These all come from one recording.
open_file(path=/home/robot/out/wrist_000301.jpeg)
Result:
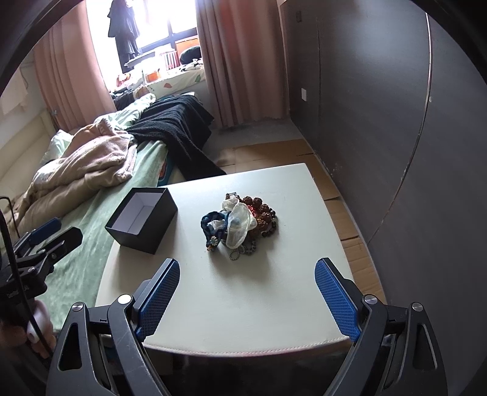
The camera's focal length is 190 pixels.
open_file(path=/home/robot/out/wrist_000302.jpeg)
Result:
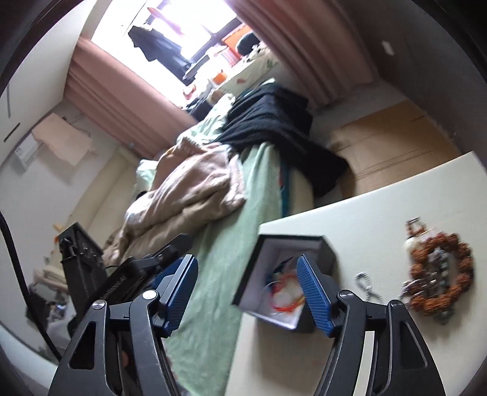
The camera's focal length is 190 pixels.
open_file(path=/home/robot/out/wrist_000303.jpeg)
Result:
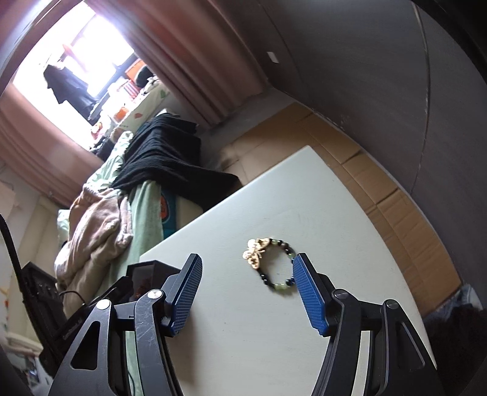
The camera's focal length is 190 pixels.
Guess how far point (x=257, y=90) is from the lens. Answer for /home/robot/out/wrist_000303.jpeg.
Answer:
About 133.9 centimeters.
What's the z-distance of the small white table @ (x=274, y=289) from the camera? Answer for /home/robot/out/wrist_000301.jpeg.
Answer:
About 23.8 centimeters.
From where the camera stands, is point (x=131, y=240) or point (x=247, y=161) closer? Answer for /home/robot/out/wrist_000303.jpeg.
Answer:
Point (x=131, y=240).
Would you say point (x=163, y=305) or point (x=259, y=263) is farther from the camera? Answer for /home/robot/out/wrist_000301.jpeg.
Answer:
Point (x=259, y=263).
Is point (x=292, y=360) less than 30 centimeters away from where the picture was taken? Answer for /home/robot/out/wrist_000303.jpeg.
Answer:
Yes.
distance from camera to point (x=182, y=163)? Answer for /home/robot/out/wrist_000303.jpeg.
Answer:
About 79.4 centimeters.
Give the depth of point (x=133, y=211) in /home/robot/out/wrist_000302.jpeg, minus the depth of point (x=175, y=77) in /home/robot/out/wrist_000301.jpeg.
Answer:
-57.2 centimeters.
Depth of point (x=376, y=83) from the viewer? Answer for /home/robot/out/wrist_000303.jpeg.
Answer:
About 35.2 centimeters.
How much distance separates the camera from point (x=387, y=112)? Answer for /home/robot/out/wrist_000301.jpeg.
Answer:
About 41.6 centimeters.
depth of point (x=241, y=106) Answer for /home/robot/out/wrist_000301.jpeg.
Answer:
About 147.3 centimeters.
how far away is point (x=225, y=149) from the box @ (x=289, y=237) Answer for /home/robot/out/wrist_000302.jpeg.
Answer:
About 45.0 centimeters.
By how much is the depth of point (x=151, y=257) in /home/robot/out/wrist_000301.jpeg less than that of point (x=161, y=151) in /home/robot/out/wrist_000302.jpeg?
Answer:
165.4 centimeters.
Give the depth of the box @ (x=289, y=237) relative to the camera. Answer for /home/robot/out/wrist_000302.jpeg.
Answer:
About 24.7 centimeters.
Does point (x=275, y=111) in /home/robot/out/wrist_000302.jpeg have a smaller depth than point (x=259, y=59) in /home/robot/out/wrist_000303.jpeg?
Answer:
Yes.
